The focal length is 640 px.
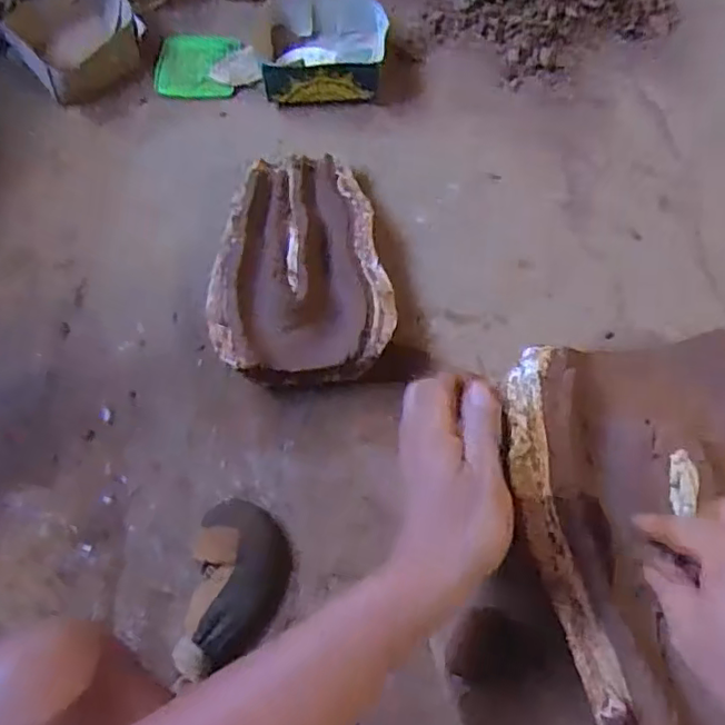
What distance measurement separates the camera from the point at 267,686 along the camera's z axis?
0.313 metres

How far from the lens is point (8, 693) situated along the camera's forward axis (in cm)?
33.3

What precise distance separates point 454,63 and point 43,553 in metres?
0.921

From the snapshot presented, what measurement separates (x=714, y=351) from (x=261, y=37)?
0.888m

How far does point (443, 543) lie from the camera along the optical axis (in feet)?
1.124

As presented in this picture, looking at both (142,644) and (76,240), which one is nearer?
(142,644)

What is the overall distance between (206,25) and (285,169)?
348 millimetres

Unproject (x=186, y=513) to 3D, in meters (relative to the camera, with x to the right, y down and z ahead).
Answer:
(-0.208, 0.178, 0.749)

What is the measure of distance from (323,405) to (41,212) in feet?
1.681

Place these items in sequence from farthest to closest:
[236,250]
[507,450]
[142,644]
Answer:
1. [236,250]
2. [142,644]
3. [507,450]

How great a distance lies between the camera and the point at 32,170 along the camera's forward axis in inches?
37.54

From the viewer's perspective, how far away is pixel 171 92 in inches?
39.51

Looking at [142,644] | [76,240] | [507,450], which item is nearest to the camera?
[507,450]

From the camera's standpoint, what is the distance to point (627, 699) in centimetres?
36.6

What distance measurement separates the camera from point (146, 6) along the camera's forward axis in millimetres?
1015

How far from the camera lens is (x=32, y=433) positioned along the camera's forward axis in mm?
804

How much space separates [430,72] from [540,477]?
0.811 metres

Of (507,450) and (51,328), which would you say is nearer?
(507,450)

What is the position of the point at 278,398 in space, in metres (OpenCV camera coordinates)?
(-0.106, 0.046, 0.805)

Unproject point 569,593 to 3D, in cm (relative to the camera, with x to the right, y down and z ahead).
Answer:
(12.9, 14.3, 39.4)

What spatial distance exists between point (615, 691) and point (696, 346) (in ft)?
0.817

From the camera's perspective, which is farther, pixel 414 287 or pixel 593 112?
pixel 593 112

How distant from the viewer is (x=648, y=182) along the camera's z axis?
36.59 inches
